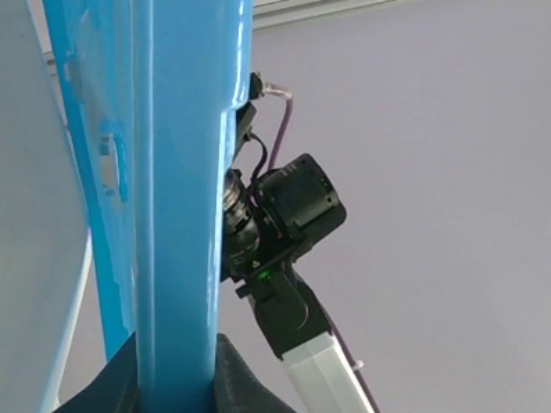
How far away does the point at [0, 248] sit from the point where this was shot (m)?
about 0.388 meters
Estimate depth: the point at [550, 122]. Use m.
about 1.018 meters
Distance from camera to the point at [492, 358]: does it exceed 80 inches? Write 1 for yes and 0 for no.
0
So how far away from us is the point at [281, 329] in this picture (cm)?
about 53.7 centimeters
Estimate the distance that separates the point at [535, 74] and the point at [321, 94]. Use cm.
about 33.9 centimeters
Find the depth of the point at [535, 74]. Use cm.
about 101.8 centimeters
